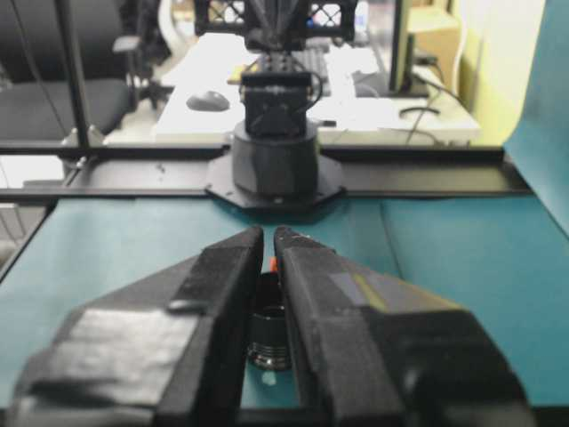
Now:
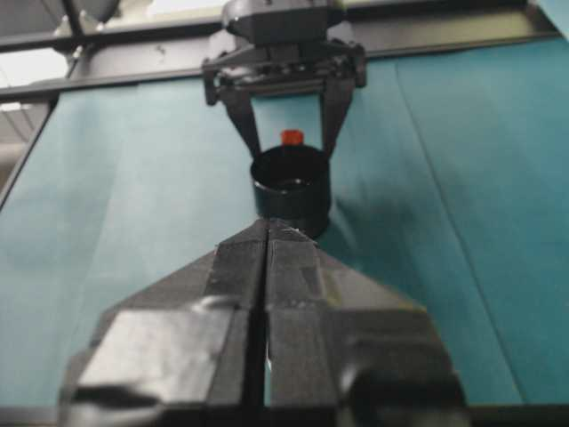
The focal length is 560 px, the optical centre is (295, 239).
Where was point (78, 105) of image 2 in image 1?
[75, 212]
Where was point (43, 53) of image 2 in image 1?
[46, 159]
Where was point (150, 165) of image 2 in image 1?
[139, 278]
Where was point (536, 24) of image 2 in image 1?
[511, 181]
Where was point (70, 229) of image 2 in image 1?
[51, 333]
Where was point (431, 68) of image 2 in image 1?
[414, 211]
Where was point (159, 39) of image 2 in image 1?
[160, 158]
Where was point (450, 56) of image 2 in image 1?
[431, 202]
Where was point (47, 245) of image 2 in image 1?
[25, 347]
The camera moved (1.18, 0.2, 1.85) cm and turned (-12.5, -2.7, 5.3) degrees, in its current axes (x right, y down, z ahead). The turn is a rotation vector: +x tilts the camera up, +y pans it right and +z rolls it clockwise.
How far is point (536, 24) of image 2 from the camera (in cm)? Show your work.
In image 1: (511, 181)
Lens distortion: small
Without the rotation = (511, 181) rotated by (12.5, 2.7, -5.3) degrees = (542, 27)
Parallax in x = 542 - 536 = 6 px, too small to triangulate
Depth ≈ 83.4 cm
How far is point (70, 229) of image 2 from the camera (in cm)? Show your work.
In image 1: (51, 333)
Lens distortion: small
Without the rotation = (51, 333) rotated by (12.5, 2.7, -5.3) degrees = (89, 230)
Parallax in x = 89 - 70 = 19 px
Pixels from centre = 89 - 295 = -206 px
Depth = (focal length × move right - pixels from centre × move ahead) / parallax = (560 × 1.18 - (-206) × 1.85) / 19 = (660.8 - (-381.1)) / 19 = 1041.9 / 19 = 54.8 cm
